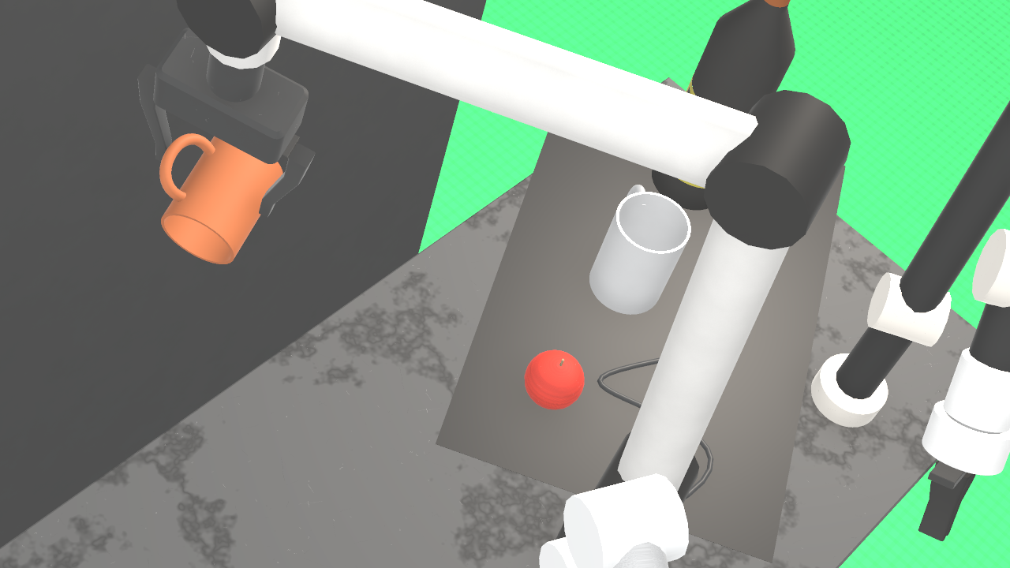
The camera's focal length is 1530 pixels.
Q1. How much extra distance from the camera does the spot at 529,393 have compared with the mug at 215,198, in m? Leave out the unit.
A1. 0.20

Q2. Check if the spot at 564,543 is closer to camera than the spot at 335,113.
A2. Yep.

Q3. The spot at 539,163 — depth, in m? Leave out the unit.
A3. 1.75

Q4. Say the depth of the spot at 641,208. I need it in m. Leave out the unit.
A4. 1.62

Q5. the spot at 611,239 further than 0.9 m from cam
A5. Yep.

